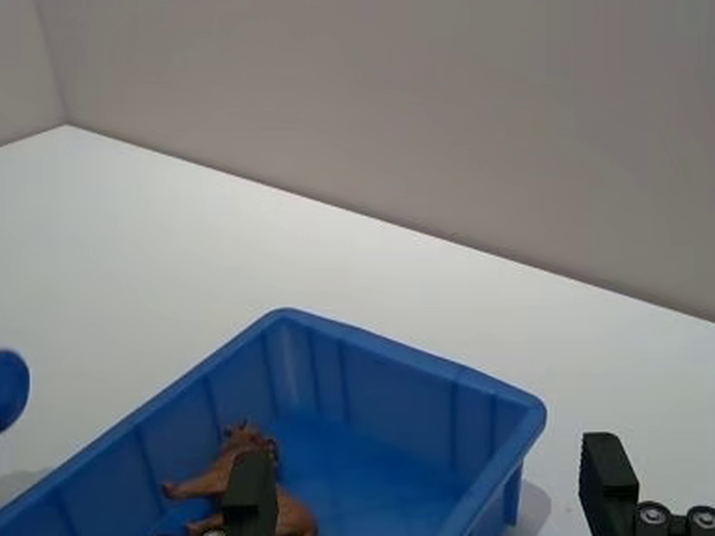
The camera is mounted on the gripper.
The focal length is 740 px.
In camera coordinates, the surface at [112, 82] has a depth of 89cm.
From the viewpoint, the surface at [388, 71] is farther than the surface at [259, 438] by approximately 20cm.
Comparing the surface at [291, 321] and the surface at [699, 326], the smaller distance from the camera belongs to the surface at [291, 321].
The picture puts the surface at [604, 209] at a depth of 54cm.
